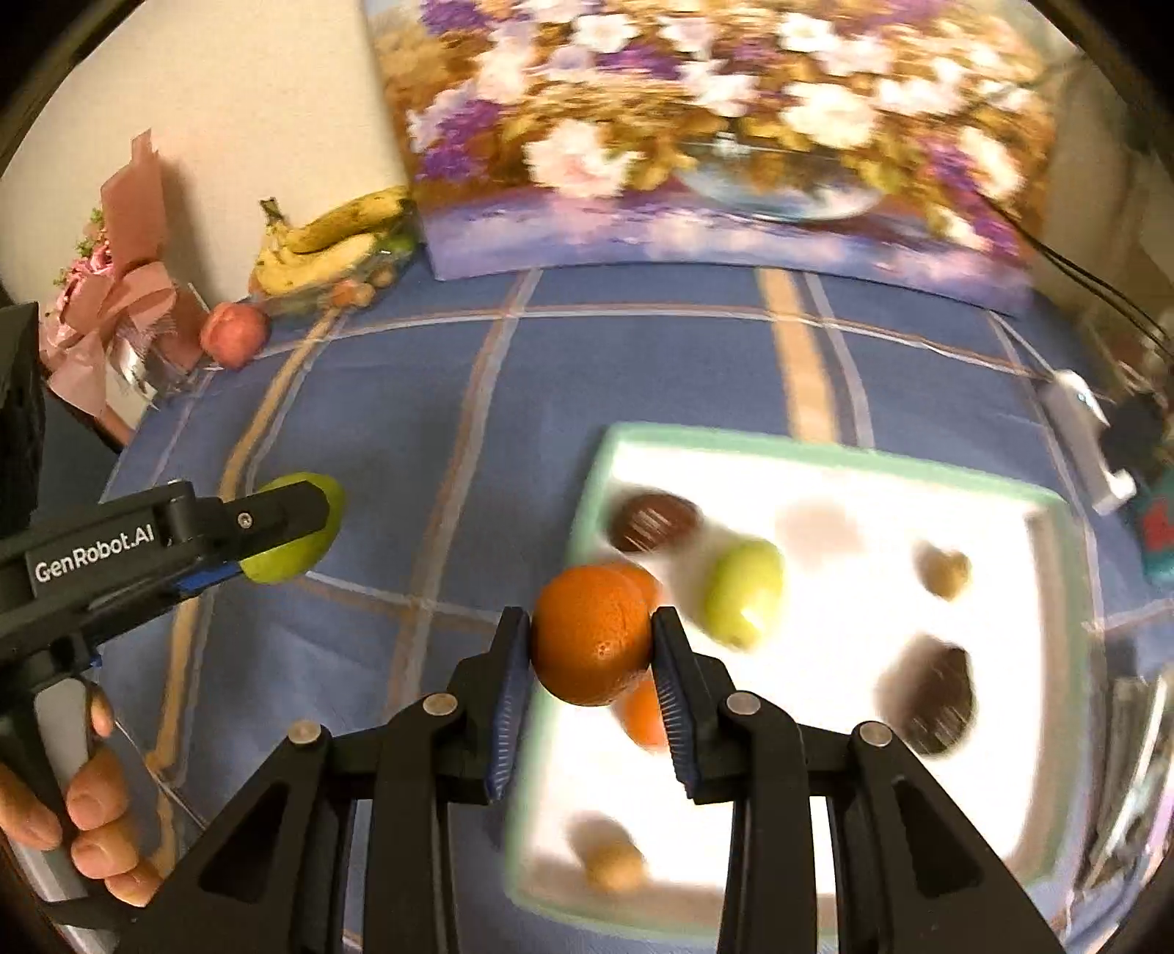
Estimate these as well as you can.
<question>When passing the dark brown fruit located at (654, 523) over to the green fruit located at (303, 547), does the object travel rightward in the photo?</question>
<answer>no</answer>
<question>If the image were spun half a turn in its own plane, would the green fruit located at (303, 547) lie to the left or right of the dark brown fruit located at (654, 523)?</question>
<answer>right</answer>
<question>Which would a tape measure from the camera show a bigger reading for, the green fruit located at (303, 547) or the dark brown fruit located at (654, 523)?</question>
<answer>the dark brown fruit</answer>
